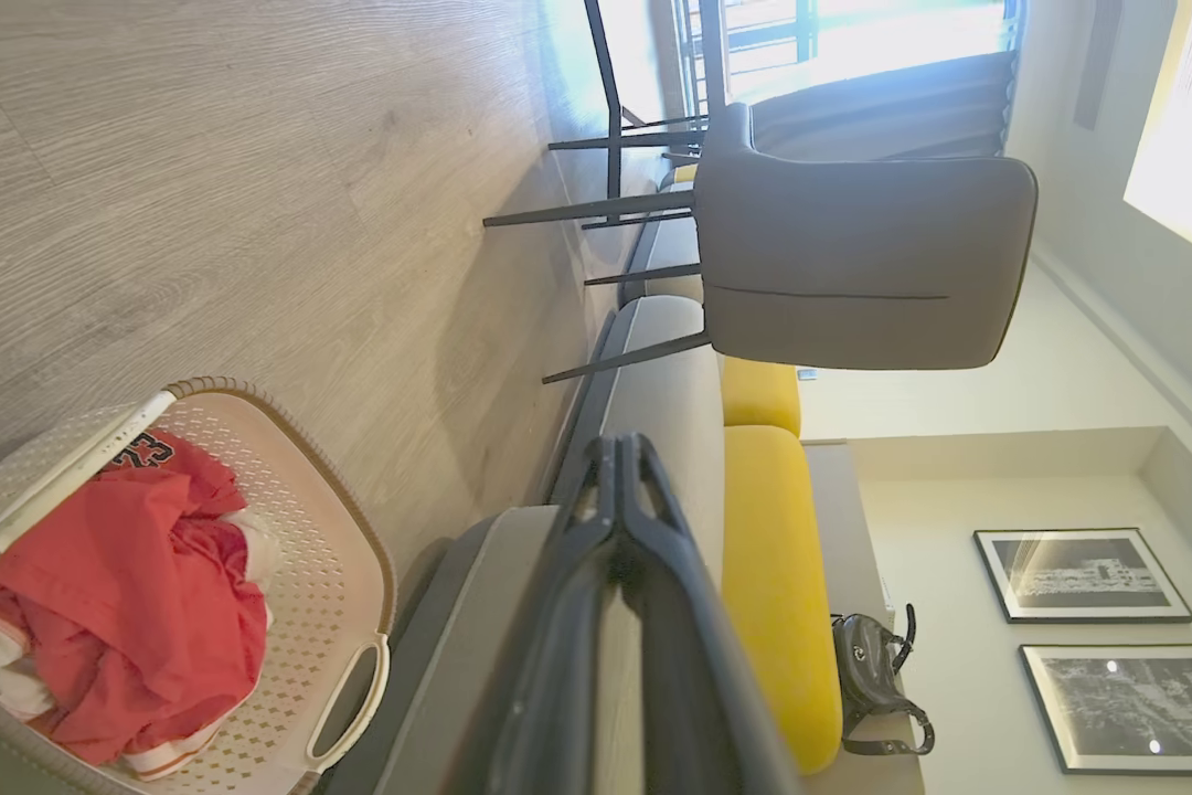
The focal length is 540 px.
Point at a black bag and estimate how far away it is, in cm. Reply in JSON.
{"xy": [868, 666], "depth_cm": 178.5}
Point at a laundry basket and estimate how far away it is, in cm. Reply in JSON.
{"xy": [284, 738], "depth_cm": 41.7}
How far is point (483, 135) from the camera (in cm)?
107.2
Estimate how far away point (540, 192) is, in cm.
134.0
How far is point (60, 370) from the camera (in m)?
0.383
